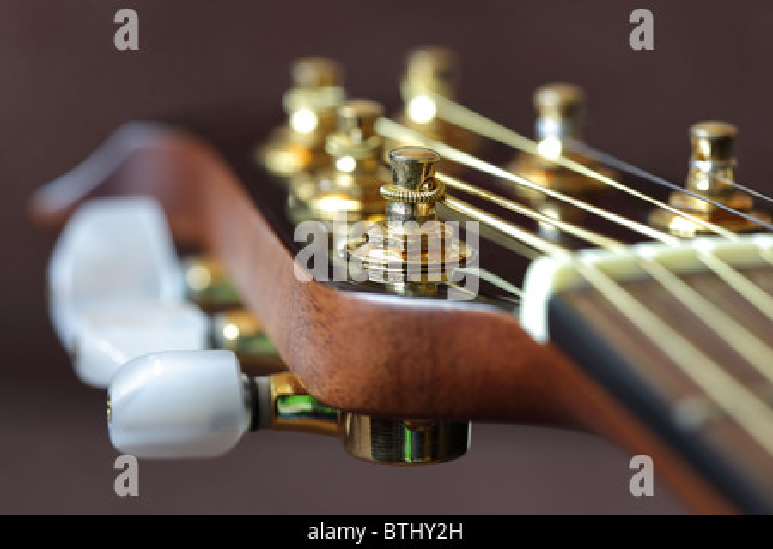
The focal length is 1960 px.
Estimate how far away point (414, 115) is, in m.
0.287
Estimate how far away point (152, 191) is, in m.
0.307
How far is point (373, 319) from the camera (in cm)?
20.8
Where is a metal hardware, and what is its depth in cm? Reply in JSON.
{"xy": [407, 273], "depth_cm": 21.0}
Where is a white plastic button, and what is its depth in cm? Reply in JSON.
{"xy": [179, 405], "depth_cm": 21.8}
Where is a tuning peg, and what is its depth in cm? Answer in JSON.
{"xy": [244, 405], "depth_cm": 22.1}
